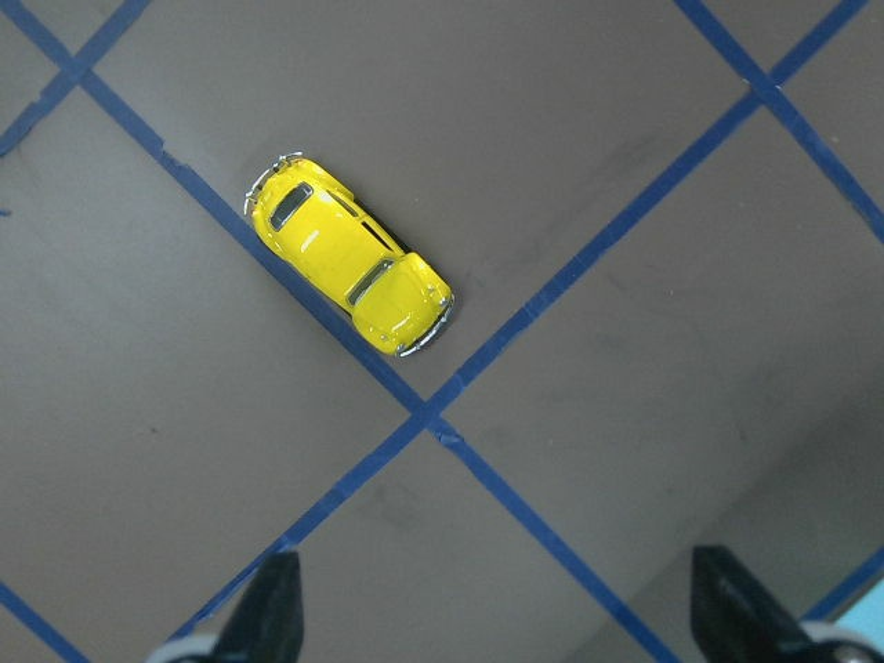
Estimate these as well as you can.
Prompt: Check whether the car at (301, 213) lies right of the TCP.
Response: No.

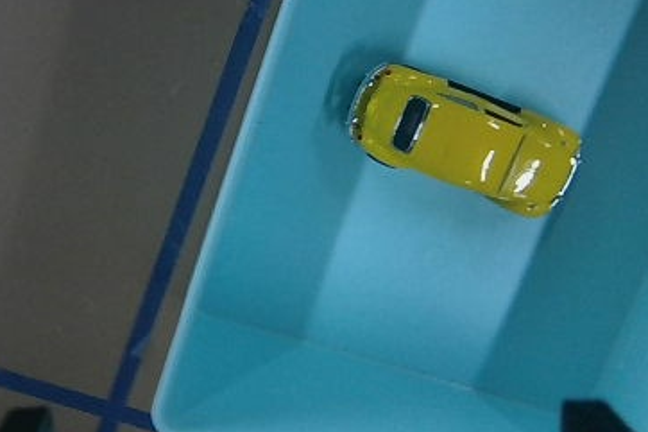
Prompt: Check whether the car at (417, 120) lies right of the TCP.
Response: Yes.

